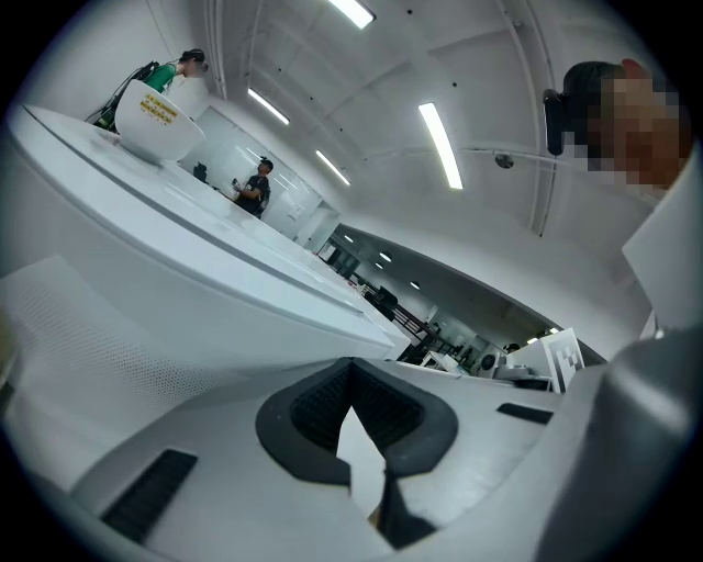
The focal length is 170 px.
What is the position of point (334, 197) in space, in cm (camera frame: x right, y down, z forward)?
(-53.1, -266.8, 520.0)

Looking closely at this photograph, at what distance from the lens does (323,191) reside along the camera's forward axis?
16.299ft

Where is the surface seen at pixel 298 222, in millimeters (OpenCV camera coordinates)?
(-1667, -1744, 5018)

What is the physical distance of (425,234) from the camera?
135.83 inches

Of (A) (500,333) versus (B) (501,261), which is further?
(A) (500,333)

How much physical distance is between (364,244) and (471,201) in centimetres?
349.1

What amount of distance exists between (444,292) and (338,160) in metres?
5.57

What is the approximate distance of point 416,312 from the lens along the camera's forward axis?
5963 mm

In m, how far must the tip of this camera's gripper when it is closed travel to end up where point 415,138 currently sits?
3.90

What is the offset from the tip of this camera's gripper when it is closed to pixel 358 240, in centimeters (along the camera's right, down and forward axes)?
(27.3, -127.8, 545.3)

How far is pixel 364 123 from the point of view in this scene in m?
2.90

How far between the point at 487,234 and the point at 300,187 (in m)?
5.00

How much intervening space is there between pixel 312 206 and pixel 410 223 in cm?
312.0

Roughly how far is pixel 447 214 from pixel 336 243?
11.622 feet

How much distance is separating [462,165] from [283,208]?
464.6 cm

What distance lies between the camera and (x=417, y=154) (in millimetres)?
2781

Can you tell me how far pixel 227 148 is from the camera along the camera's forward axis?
314.7cm

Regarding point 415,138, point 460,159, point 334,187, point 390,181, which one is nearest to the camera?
point 460,159

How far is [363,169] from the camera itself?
459.2 centimetres

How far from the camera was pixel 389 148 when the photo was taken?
3.26m

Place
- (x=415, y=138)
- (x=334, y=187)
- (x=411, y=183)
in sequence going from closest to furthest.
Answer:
(x=415, y=138) < (x=411, y=183) < (x=334, y=187)

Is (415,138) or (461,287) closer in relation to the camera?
(415,138)

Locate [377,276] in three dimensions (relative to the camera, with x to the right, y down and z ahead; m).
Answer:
(0.999, -0.023, 6.077)

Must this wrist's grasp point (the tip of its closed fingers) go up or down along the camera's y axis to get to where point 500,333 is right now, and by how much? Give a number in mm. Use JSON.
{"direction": "down", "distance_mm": 2004}

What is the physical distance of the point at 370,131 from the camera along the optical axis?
3.03m

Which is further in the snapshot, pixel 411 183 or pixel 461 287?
pixel 461 287

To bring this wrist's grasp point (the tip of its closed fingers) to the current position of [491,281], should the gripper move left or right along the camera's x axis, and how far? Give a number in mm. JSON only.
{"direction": "right", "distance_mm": 2416}
